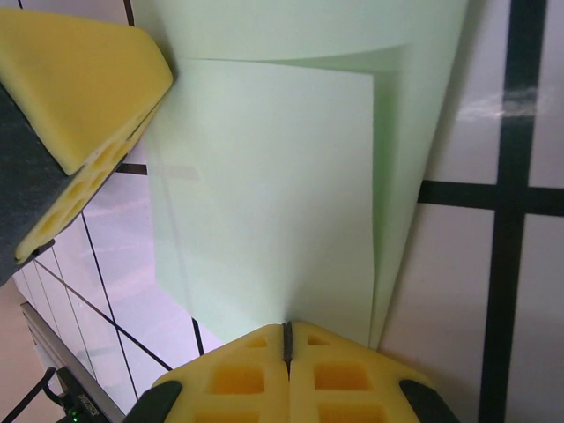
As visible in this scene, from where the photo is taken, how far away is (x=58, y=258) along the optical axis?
26.7 cm

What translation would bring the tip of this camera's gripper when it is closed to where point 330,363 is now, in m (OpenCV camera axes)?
(0.008, -0.005, -0.024)

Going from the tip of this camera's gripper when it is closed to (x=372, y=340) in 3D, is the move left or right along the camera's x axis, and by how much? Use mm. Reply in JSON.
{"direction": "right", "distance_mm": 18}

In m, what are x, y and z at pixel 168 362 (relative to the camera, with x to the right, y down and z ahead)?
(-0.055, 0.072, 0.168)

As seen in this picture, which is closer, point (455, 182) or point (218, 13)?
point (455, 182)

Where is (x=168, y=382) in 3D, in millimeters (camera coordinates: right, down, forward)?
(-21, 30, 63)

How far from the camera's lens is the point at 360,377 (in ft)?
0.227

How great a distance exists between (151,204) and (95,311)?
15.1cm

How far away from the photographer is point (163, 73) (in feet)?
0.300

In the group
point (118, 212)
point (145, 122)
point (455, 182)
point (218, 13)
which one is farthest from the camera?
point (118, 212)

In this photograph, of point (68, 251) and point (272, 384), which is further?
point (68, 251)

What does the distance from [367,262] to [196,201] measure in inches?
2.32

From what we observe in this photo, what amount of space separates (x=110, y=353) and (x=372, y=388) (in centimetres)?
23.8

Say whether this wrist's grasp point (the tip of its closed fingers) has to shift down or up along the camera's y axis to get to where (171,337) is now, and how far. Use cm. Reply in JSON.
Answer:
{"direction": "down", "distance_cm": 2.1}

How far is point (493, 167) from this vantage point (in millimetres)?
51

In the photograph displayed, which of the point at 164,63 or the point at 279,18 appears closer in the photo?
the point at 279,18

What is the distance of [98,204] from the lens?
6.66 inches

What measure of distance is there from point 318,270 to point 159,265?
0.084 metres

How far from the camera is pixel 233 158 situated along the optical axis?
89 millimetres

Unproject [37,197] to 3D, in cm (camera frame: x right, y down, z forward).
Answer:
(-5.1, -0.4, 7.2)

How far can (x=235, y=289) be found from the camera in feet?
0.352

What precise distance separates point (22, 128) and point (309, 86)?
2.26 inches

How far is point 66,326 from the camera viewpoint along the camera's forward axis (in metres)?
0.331

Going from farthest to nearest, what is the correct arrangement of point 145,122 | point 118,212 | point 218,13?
1. point 118,212
2. point 145,122
3. point 218,13

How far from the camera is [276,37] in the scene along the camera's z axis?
0.229ft

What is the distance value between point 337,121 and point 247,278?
54 millimetres

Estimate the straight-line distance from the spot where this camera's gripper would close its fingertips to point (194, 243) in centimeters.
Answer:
4.6
